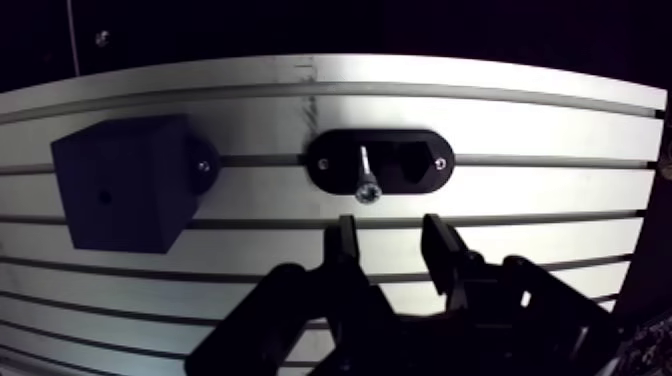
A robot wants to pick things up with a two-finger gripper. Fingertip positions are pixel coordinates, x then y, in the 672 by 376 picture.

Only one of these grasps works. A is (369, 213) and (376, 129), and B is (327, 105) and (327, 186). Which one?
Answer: A

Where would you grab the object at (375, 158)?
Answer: [[377, 119], [384, 218]]

